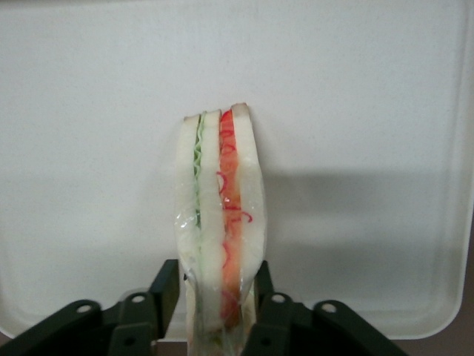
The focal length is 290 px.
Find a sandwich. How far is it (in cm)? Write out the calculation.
Position in the image: (221, 230)
Endpoints: (176, 233), (266, 227)
Size in the image = sqrt((266 - 176)^2 + (233 - 227)^2) = 90 px
Actual size ≈ 4.6 cm
Depth = focal length * actual size / size in the image = 290 * 4.6 / 90 = 14.8 cm
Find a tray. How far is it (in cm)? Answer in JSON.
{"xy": [369, 111], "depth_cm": 19.9}
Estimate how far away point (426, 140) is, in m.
0.201
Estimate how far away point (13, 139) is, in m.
0.215
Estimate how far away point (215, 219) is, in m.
0.146
